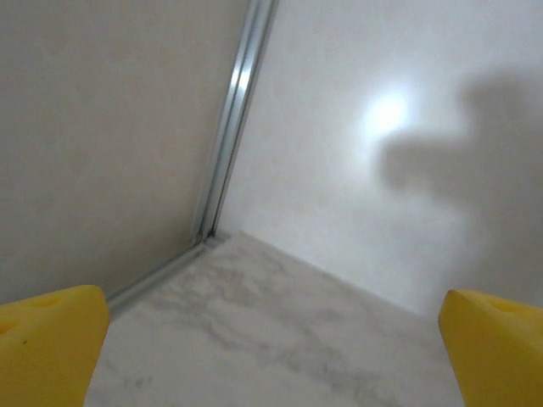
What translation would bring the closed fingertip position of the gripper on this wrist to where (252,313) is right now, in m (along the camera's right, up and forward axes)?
(-0.024, -0.113, 0.329)

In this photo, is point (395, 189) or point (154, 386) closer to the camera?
point (154, 386)

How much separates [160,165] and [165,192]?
0.166 feet

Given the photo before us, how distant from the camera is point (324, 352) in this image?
392mm

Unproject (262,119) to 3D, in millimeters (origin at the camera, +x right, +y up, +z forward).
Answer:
(-13, 138, 557)

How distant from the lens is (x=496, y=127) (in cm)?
43.0

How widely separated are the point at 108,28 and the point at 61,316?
11.82 inches

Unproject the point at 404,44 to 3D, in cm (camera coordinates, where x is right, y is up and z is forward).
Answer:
(18.3, 21.5, 44.9)

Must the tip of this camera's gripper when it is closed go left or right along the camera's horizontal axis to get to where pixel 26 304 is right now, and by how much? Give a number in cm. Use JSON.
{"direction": "left", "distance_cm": 5.9}

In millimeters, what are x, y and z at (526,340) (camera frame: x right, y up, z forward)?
(50, -27, 64)

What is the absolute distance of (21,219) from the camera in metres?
0.29

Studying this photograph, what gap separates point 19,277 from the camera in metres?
0.32

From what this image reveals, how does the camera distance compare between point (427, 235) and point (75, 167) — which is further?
point (427, 235)

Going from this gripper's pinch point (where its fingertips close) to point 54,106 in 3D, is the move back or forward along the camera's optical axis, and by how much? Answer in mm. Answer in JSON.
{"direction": "forward", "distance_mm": 183}

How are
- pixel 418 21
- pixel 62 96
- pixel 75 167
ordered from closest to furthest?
pixel 62 96, pixel 75 167, pixel 418 21

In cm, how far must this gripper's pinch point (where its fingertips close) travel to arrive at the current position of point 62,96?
28.4

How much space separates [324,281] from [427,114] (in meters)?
0.30

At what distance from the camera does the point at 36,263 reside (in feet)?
1.08

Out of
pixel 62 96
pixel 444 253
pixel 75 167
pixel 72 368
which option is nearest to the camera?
pixel 72 368

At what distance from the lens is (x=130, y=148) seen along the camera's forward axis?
0.39 m

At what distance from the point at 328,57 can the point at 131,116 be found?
0.975 ft

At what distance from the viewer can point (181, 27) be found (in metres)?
0.38

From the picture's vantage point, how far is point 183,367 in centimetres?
32.7

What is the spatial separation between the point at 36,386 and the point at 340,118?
493mm

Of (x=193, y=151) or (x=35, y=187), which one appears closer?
(x=35, y=187)

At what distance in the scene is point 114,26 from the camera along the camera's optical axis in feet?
0.98

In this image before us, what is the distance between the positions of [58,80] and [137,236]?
25.5 cm
